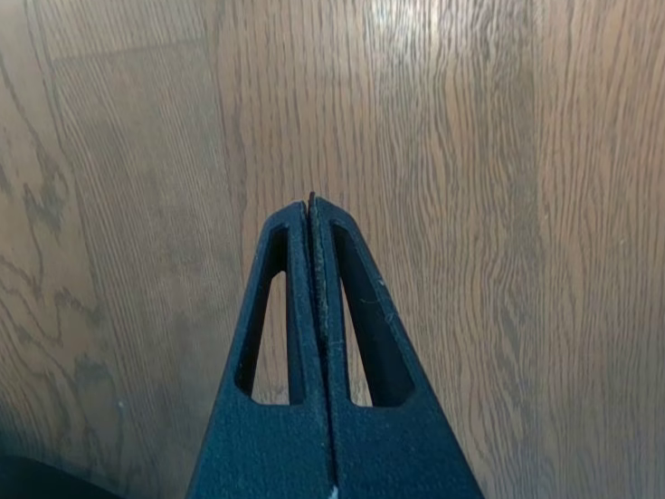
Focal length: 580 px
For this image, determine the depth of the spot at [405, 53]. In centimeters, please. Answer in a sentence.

The scene depth at the spot at [405, 53] is 46.2 cm.

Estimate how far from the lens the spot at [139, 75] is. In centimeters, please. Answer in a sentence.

The scene depth at the spot at [139, 75] is 44.3 cm.

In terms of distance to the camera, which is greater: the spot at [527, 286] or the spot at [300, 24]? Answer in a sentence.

Out of the spot at [527, 286] and the spot at [300, 24], the one further from the camera is the spot at [527, 286].

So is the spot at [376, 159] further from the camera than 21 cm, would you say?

Yes

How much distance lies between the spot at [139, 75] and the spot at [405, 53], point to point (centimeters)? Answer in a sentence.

The vector from the spot at [139, 75] to the spot at [405, 53] has a length of 21.0 cm.

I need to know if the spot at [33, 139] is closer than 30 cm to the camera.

No

